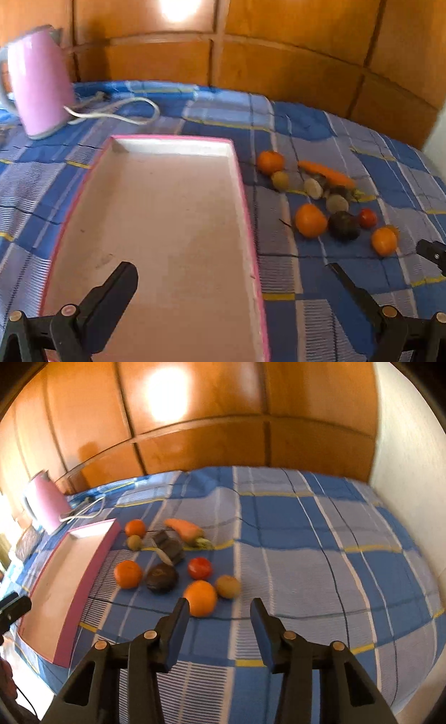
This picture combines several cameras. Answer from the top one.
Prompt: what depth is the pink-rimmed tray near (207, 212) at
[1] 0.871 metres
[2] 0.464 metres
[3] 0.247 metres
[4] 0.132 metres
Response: 3

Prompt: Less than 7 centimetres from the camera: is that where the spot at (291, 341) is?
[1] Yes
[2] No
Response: 2

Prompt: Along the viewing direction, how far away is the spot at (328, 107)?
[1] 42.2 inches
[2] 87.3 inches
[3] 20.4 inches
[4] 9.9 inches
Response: 3

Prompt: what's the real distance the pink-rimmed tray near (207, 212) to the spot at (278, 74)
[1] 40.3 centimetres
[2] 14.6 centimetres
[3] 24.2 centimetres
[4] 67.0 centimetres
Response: 1

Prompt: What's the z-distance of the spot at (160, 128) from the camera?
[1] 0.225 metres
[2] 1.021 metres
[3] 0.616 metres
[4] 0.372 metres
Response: 4

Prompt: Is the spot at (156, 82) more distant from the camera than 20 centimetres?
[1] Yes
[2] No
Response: 1

